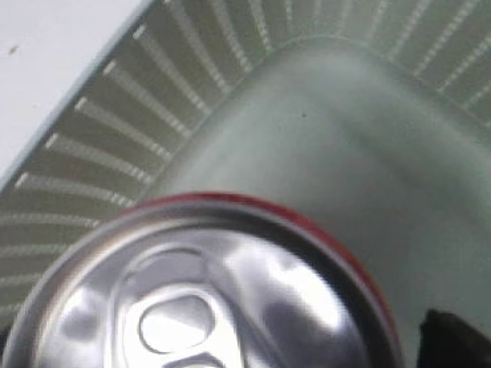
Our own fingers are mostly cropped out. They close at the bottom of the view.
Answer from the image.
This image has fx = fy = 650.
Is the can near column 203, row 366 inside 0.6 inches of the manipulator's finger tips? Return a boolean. False
